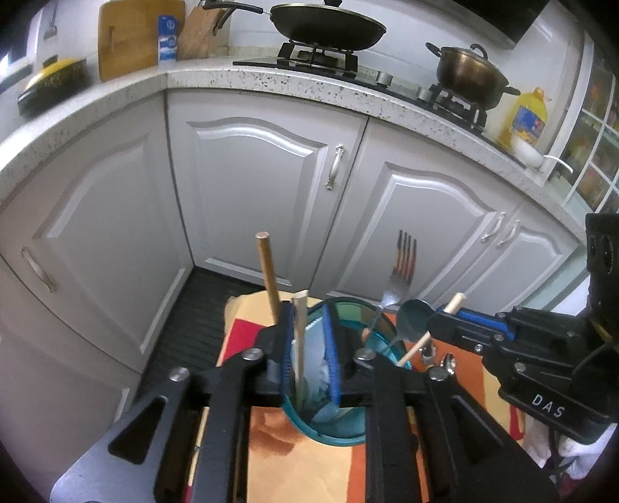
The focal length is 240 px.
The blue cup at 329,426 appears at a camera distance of 16 cm.
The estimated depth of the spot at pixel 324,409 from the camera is 17 cm.
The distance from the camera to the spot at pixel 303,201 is 56 cm.
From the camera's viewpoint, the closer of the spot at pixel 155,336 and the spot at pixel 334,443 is the spot at pixel 334,443.
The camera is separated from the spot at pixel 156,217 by 54 cm.
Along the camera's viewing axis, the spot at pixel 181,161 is 52 cm out.
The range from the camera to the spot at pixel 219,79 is 34 cm.
